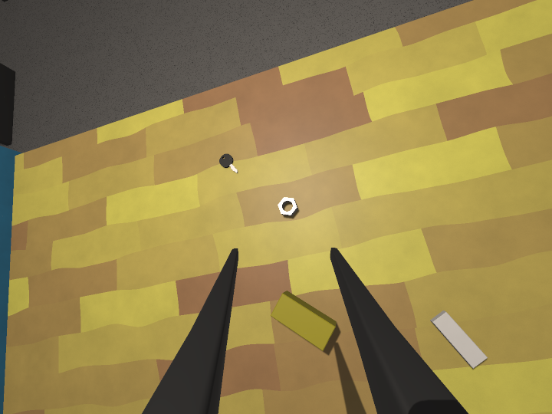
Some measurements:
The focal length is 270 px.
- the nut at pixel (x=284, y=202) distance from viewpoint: 16 inches
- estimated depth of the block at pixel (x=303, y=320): 14 inches
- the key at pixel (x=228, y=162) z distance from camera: 18 inches
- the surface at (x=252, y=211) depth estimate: 17 inches
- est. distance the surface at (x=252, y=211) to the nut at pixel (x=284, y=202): 2 inches
